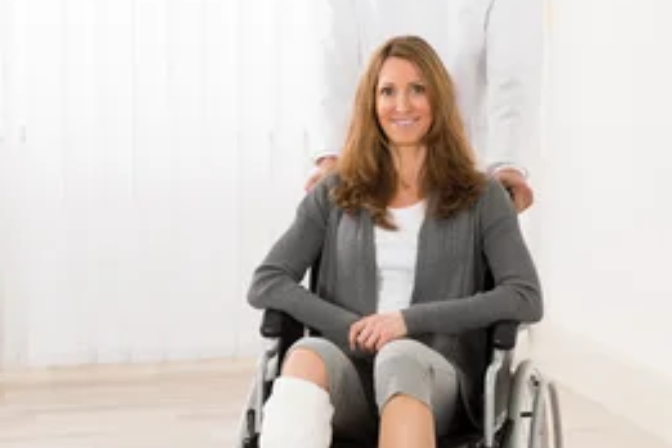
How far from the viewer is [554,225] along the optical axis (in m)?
5.75

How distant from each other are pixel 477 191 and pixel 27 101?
2.48 meters

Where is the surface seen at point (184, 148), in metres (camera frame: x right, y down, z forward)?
(-0.44, -0.22, 5.61)

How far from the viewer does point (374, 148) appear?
10.9 ft

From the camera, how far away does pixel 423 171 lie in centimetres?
332

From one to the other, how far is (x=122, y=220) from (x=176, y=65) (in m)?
0.47

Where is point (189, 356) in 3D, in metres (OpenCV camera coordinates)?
(-0.43, 0.39, 5.71)

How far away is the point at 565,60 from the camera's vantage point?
5642mm

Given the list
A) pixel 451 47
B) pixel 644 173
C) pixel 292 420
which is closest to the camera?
pixel 292 420

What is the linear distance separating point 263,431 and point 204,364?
2734 mm

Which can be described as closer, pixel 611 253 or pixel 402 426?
pixel 402 426

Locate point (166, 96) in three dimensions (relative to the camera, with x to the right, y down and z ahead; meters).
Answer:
(-0.48, -0.36, 5.57)

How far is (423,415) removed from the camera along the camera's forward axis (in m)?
3.01

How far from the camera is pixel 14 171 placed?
5508mm

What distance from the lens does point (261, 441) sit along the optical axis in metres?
3.00

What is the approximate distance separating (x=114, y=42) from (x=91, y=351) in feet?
2.91

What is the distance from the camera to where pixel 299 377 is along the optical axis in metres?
3.06

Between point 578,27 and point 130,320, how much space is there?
1.54 m

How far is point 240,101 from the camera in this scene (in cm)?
561

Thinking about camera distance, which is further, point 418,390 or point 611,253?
point 611,253

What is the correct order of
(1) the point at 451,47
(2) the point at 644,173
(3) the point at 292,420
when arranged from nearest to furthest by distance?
1. (3) the point at 292,420
2. (1) the point at 451,47
3. (2) the point at 644,173

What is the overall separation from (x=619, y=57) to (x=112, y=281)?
1583mm

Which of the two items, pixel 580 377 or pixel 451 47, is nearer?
pixel 451 47
